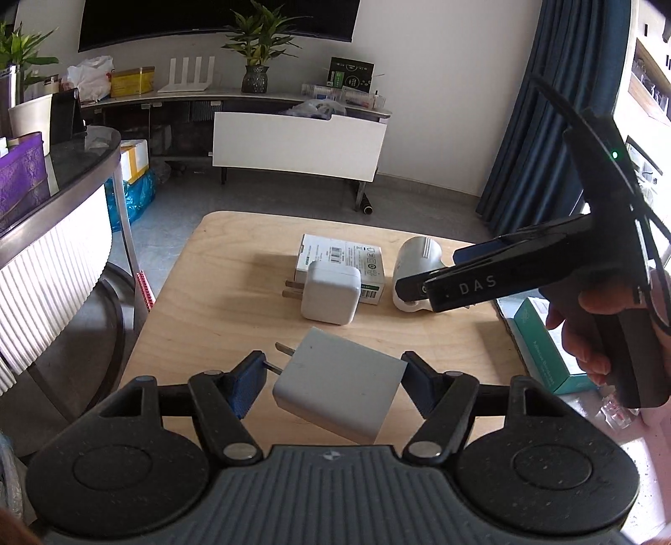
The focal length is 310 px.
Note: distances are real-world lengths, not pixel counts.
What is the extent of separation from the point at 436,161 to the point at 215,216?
4.795 ft

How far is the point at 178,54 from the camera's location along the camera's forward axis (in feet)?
3.30

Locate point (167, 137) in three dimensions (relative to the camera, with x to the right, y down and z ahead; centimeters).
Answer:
(-73.1, -65.8, 112.2)

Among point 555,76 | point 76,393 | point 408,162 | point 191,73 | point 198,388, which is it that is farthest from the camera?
point 408,162

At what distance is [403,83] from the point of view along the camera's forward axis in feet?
4.02

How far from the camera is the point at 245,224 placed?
34.8 centimetres

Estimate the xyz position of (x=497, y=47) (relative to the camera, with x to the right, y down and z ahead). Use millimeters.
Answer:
(812, -1186, 1042)

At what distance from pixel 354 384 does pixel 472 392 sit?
52mm

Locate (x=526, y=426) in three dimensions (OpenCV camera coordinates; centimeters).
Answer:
(4.8, 3.5, 6.1)

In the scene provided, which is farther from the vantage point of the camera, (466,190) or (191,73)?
(466,190)

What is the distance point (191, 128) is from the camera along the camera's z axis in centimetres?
114.8

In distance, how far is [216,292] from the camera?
0.25 metres

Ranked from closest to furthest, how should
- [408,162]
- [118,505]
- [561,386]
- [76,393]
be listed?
[118,505] < [561,386] < [76,393] < [408,162]

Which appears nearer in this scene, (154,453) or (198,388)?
(154,453)

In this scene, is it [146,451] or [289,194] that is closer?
[146,451]

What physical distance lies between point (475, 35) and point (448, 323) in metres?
1.56

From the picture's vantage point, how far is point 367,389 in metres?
0.12

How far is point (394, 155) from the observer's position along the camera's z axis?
1.49m

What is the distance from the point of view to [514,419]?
65mm

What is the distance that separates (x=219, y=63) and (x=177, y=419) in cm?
147.6

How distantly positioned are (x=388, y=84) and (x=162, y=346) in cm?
148.0

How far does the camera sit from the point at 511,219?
4.145 feet

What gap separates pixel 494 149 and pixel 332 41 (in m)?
1.00
